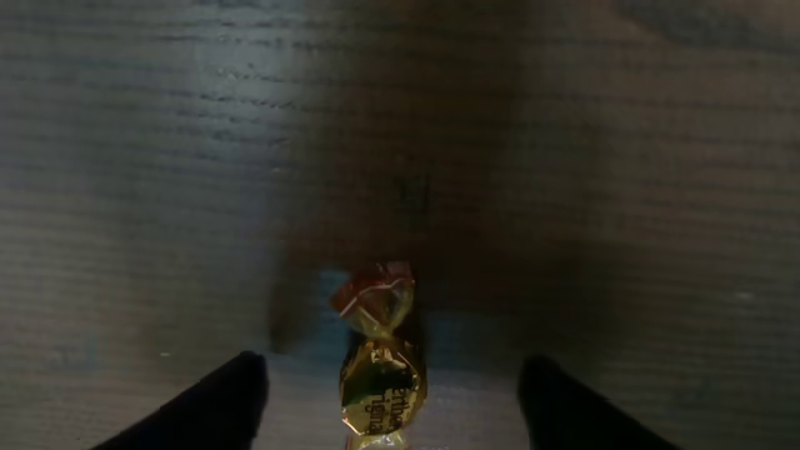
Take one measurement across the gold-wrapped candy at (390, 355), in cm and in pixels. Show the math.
Physical size ≈ 1.8 cm
Edges: (345, 360), (418, 353)
Size in the image = √((418 - 345)² + (360 - 353)²) = 73 px
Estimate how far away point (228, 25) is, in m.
0.08
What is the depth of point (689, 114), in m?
0.08
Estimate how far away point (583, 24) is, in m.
0.08
